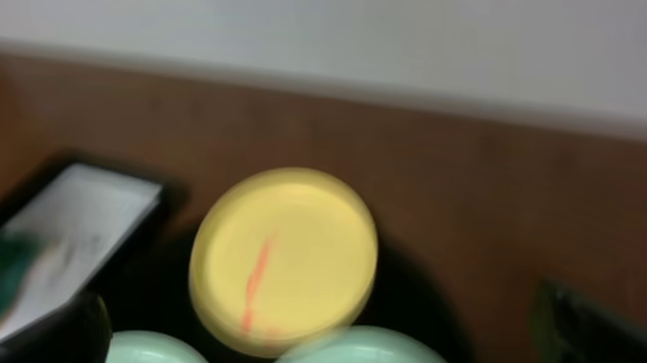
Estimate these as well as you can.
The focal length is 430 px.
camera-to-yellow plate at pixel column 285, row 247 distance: 44.0 cm
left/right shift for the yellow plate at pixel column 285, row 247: 2.3 cm left
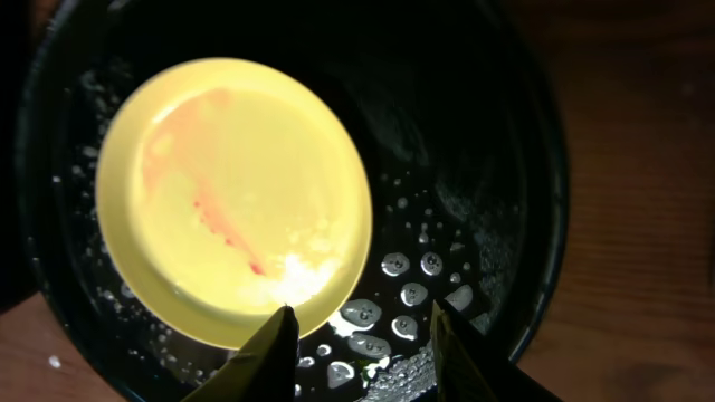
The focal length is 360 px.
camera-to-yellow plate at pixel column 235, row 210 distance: 23.9 cm
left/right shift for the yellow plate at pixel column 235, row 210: 8.0 cm left
